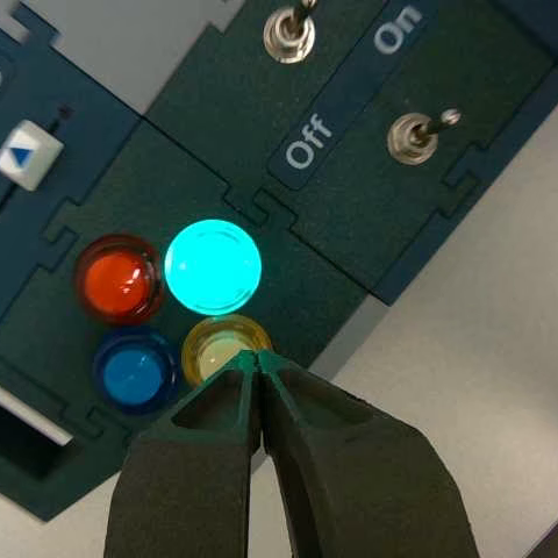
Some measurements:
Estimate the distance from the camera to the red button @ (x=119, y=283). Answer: about 6.7 in
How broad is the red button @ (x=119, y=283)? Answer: about 1.2 in
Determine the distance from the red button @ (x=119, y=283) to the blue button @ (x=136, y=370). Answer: about 1.3 in
